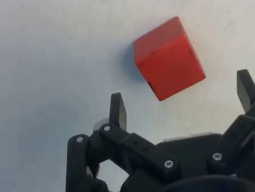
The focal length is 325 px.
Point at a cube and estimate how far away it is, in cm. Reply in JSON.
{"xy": [168, 58], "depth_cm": 28.8}
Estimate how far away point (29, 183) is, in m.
0.444
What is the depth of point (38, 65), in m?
0.344
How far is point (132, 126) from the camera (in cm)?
39.2
